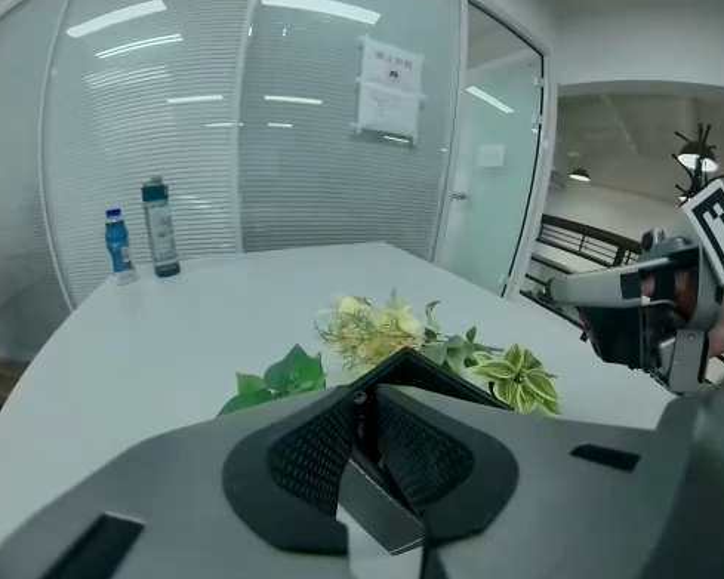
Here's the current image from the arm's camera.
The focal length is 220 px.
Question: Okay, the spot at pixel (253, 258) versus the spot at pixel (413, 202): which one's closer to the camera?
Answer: spot at pixel (253, 258)

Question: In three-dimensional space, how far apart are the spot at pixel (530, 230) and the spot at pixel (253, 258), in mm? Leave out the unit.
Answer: 1987

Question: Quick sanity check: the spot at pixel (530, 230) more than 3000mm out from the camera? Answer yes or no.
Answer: No

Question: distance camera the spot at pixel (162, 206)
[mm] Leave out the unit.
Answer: 442

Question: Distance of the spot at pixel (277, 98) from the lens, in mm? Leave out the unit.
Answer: 738

